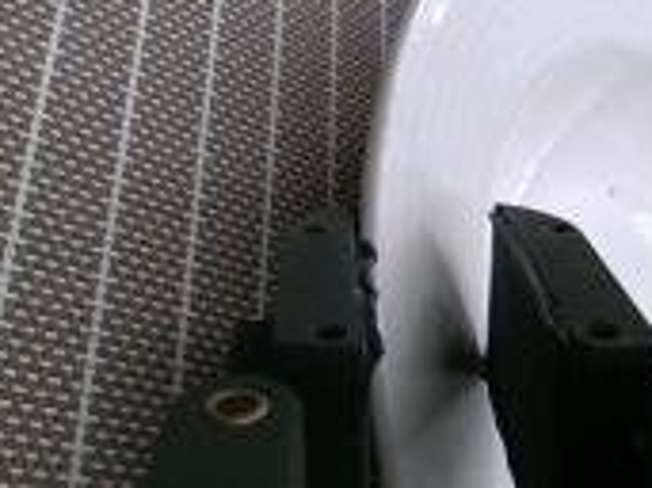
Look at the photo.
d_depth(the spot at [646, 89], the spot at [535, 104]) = 2.5 centimetres
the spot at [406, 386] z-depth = 8.7 centimetres
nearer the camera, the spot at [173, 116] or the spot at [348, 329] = the spot at [348, 329]
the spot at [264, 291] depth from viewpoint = 13.2 centimetres
